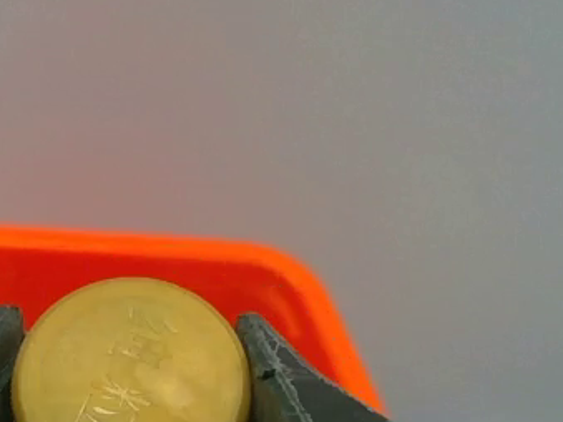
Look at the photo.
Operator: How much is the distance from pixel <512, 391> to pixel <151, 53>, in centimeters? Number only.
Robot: 52.3
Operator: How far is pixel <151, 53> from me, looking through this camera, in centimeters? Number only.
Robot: 50.9
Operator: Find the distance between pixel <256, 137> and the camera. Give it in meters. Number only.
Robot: 0.563
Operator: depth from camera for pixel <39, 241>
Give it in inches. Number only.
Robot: 16.1
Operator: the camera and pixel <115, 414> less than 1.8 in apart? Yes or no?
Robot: No
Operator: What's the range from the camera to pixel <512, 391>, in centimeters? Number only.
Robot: 78.6
